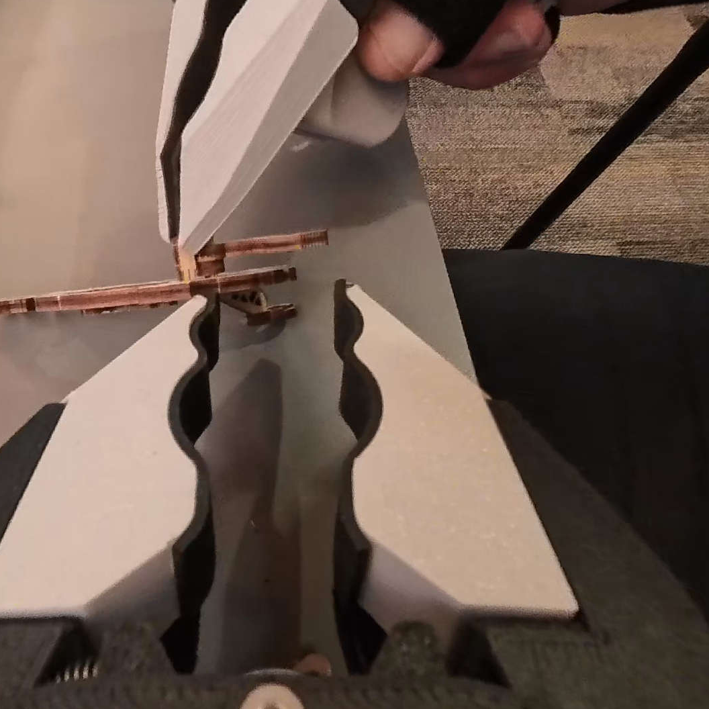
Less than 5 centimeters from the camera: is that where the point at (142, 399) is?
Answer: nope
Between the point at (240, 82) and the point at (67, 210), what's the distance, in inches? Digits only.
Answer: 3.8
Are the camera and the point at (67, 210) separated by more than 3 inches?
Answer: yep
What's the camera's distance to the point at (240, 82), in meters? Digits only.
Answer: 0.114
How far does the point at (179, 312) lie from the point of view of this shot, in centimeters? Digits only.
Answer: 11.3
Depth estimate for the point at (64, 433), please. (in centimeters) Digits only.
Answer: 8.0
